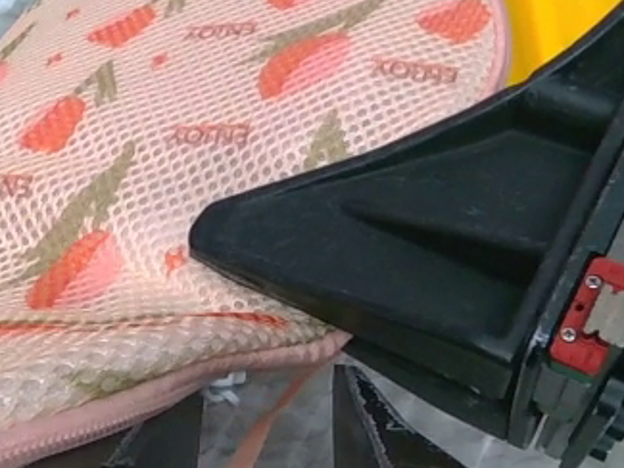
Question: What's the depth to the spot at pixel (573, 70)?
Answer: approximately 16.1 cm

Question: Let me know the depth of the spot at pixel (177, 359).
Answer: approximately 13.3 cm

Question: When you look at this picture and think about how far things are from the camera, which would you say is nearer, the spot at pixel (482, 384) or the spot at pixel (148, 273)?
Answer: the spot at pixel (482, 384)

Question: distance the spot at pixel (444, 246) and the spot at pixel (482, 384)
Answer: approximately 2.9 cm

Question: How much further from the camera does the spot at pixel (444, 246) appear to be than the spot at pixel (68, 453)?
Answer: approximately 5.7 cm

